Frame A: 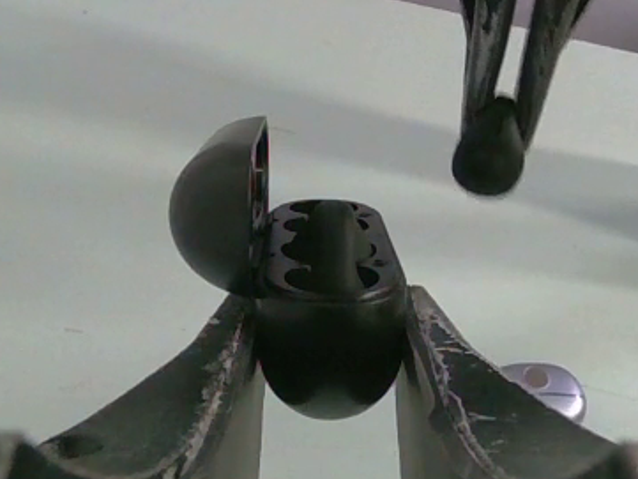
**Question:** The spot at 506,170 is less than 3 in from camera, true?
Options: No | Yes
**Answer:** No

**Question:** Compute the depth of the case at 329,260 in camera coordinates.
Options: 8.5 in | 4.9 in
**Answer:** 4.9 in

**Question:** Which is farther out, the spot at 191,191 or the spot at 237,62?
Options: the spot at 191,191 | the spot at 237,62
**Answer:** the spot at 237,62

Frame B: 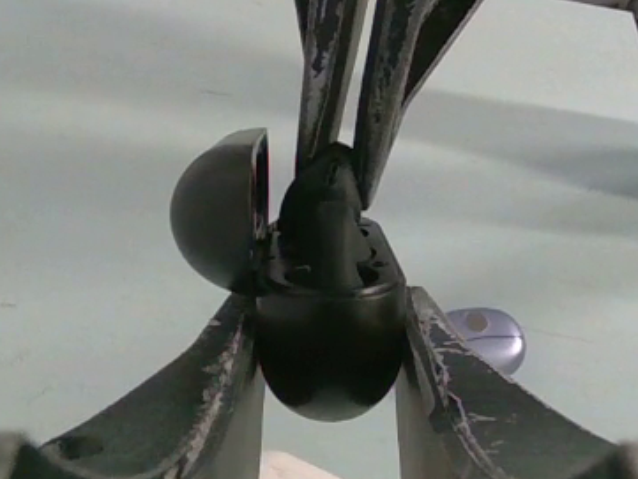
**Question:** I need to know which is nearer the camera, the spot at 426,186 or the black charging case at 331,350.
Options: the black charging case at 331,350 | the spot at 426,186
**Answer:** the black charging case at 331,350

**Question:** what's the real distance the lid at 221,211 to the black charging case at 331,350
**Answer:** 1.1 in

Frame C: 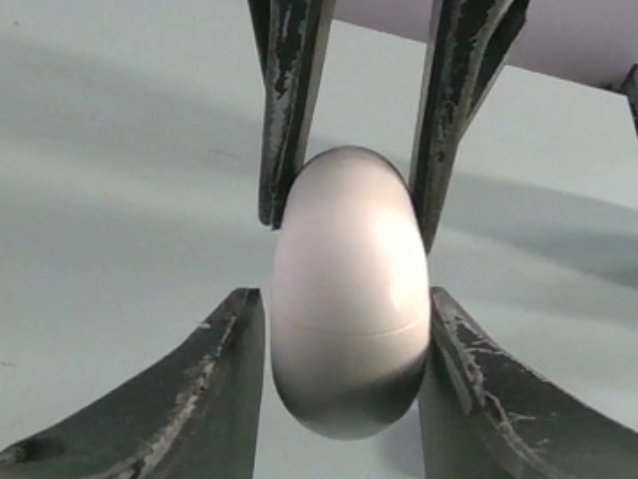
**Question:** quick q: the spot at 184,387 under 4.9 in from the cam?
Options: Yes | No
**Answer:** Yes

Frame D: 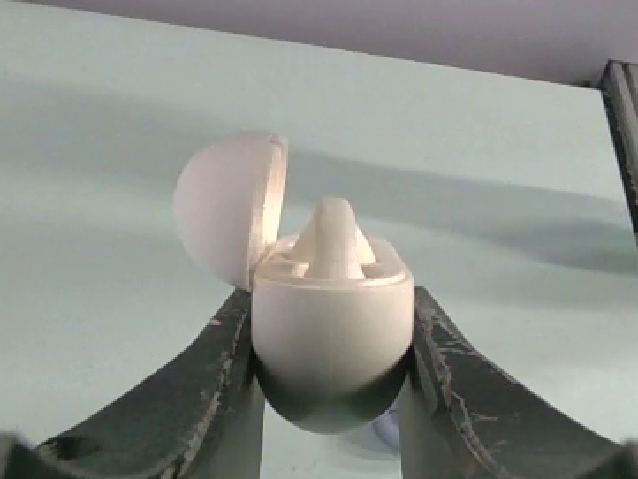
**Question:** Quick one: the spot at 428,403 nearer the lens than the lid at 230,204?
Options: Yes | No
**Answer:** Yes

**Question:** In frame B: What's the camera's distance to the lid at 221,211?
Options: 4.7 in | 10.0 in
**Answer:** 4.7 in

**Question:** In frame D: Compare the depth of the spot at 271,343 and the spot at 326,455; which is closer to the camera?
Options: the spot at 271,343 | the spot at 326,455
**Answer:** the spot at 271,343

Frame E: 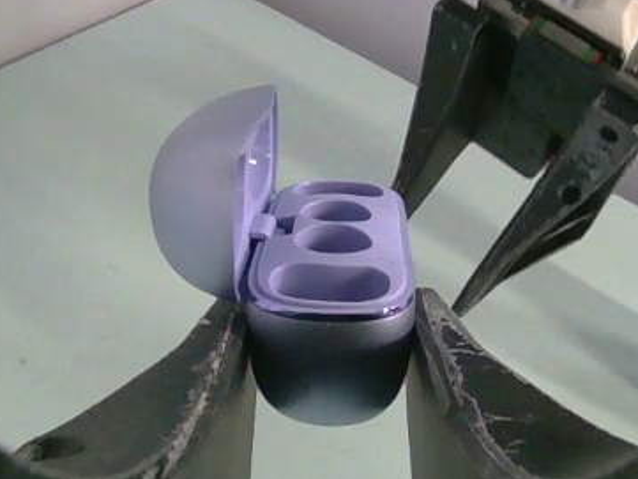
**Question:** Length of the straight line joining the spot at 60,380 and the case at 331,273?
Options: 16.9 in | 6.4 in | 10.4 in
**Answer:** 16.9 in

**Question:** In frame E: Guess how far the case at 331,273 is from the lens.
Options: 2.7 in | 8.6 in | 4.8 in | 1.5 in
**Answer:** 4.8 in

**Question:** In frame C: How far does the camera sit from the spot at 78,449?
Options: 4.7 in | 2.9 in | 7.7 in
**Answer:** 2.9 in

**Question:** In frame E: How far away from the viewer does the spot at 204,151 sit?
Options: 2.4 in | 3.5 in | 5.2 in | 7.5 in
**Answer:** 5.2 in

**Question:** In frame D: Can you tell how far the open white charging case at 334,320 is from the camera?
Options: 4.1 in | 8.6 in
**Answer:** 4.1 in

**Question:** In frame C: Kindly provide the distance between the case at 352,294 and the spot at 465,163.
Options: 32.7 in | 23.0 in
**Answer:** 23.0 in

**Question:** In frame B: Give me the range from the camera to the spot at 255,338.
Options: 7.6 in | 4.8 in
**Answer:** 4.8 in

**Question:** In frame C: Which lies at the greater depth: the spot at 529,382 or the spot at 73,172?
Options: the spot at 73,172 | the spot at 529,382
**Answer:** the spot at 73,172

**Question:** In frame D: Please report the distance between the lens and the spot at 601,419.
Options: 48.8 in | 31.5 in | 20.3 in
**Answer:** 20.3 in

